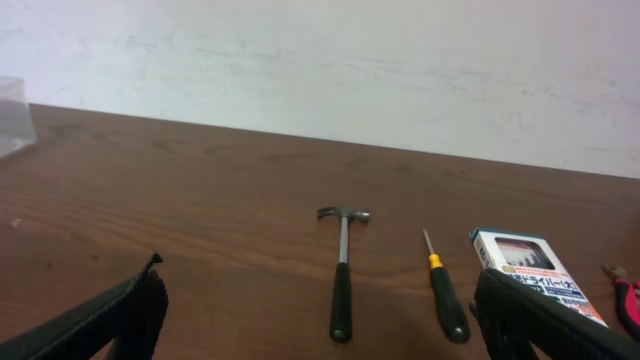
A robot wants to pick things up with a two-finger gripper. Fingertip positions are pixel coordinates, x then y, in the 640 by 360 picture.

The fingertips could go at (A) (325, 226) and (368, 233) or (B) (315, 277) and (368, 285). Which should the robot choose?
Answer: B

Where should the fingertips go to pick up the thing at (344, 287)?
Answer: [[324, 274], [359, 278]]

